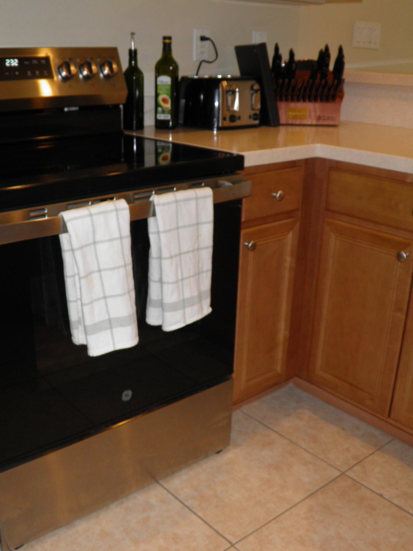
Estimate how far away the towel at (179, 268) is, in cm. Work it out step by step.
Edges: (180, 190), (177, 329)
Physical size ≈ 34.4 cm
Size in pixels = √((180 - 177)² + (329 - 190)²) = 139 px
Focal length ≈ 590 px
Distance from the camera = focal length × physical size / size in pixels = 590 × 34.4 / 139 = 146.0 cm
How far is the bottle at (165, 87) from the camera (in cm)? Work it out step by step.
Edges: (167, 36), (166, 128)
Physical size ≈ 32.2 cm
Size in pixels = √((167 - 166)² + (128 - 36)²) = 92 px
Distance from the camera = focal length × physical size / size in pixels = 590 × 32.2 / 92 = 206.5 cm
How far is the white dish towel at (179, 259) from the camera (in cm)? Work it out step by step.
Edges: (179, 190), (177, 329)
Physical size ≈ 34.4 cm
Size in pixels = √((179 - 177)² + (329 - 190)²) = 139 px
Distance from the camera = focal length × physical size / size in pixels = 590 × 34.4 / 139 = 146.0 cm
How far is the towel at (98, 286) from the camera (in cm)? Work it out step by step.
Edges: (93, 204), (104, 354)
Physical size ≈ 34.0 cm
Size in pixels = √((104 - 93)² + (354 - 204)²) = 150 px
Distance from the camera = focal length × physical size / size in pixels = 590 × 34.0 / 150 = 133.7 cm
